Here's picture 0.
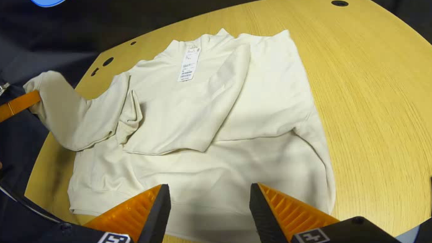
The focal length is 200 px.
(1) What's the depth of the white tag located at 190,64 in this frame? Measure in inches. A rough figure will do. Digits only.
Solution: 16
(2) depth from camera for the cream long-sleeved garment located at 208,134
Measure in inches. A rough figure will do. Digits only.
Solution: 11
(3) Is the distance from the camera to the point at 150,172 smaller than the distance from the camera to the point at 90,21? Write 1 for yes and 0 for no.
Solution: 1
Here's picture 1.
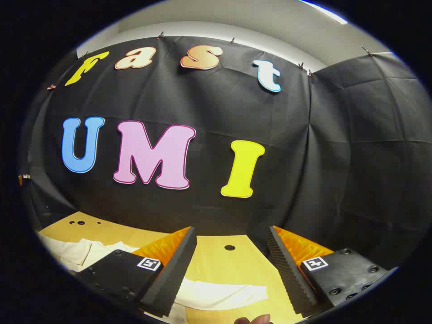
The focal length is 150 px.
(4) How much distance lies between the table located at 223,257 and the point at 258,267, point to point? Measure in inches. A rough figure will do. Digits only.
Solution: 6
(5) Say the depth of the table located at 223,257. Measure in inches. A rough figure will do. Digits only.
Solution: 19
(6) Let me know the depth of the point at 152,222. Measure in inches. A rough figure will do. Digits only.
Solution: 25
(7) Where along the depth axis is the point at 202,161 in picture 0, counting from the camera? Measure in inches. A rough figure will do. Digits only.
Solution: 10
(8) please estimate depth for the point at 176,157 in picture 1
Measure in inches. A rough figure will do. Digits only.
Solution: 24
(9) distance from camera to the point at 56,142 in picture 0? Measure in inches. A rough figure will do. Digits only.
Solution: 17
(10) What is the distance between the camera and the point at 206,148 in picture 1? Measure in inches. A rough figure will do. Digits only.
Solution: 25
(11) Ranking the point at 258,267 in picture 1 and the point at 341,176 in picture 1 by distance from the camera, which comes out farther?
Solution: point at 341,176 in picture 1
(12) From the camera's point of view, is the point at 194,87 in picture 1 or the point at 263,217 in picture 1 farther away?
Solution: point at 263,217 in picture 1
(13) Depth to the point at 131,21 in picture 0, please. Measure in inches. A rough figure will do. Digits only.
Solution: 24
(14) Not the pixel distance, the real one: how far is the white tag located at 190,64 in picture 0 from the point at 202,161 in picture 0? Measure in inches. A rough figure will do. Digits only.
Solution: 10
